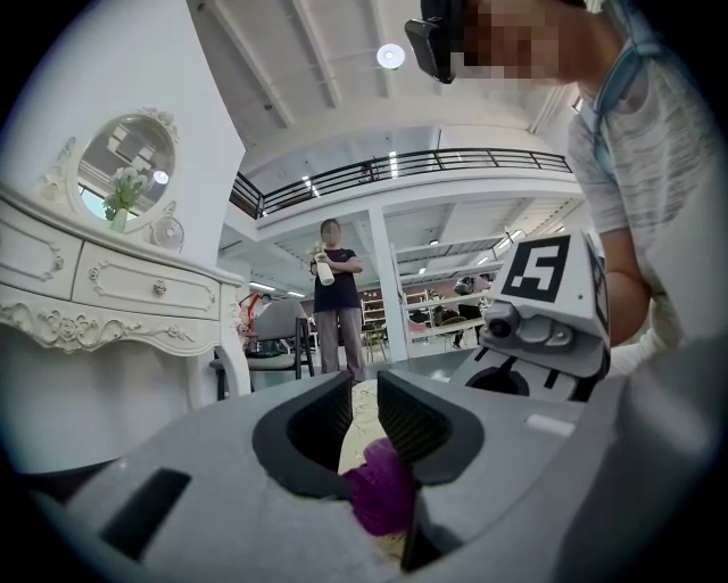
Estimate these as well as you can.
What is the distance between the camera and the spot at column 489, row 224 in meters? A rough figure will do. 3.6 m
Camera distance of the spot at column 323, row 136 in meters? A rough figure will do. 3.1 m
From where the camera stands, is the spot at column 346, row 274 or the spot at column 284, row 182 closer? the spot at column 346, row 274
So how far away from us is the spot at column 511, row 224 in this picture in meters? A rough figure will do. 3.6 m
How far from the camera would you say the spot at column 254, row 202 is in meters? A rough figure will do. 3.1 m
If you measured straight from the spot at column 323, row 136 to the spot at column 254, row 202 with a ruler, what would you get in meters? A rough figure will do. 2.1 m
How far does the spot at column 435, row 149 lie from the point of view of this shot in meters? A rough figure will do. 2.7 m
